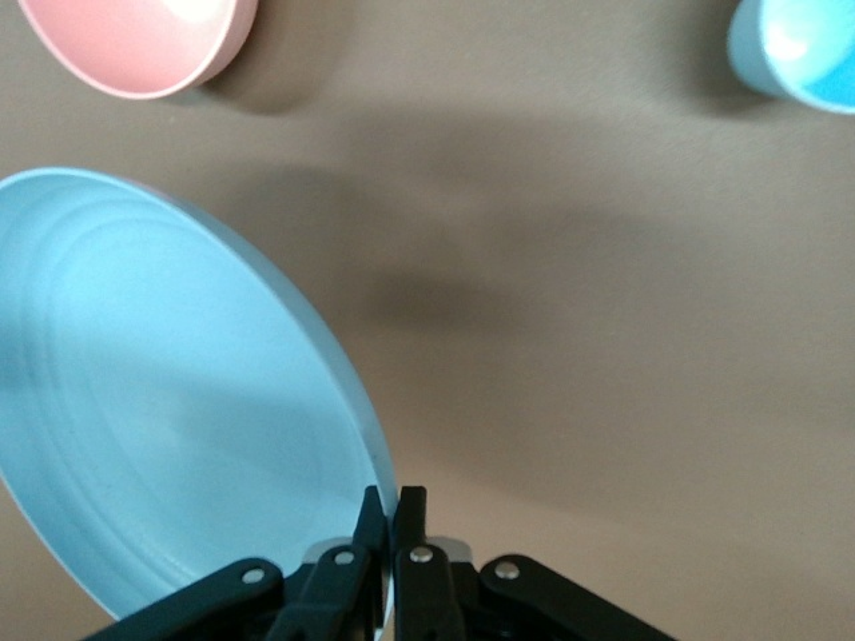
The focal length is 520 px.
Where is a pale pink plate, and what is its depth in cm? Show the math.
Location: (140, 50)
Opposite edges: (48, 49), (239, 49)
Apparent size = 239 − 48 = 191 px
Actual size ≈ 10.8 cm
Distance from the camera = focal length × actual size / apparent size = 520 × 10.8 / 191 = 29.4 cm
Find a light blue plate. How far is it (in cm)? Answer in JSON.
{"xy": [191, 428], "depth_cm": 19.0}
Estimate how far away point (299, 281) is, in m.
0.36
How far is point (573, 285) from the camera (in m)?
0.31
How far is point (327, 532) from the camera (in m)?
0.19
